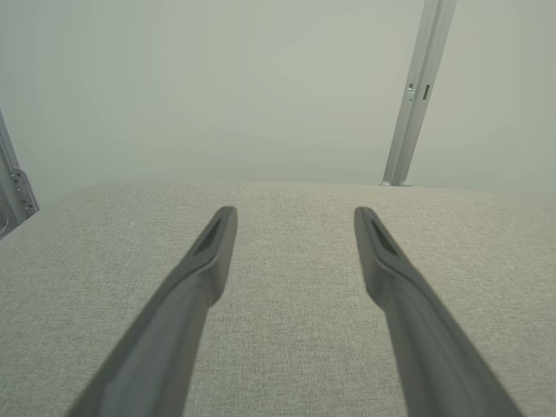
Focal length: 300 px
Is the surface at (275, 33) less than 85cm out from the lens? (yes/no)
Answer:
yes
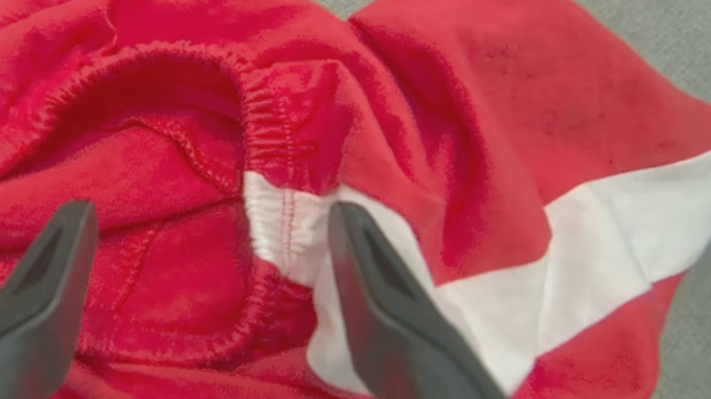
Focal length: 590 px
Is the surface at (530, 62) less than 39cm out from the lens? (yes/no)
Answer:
yes
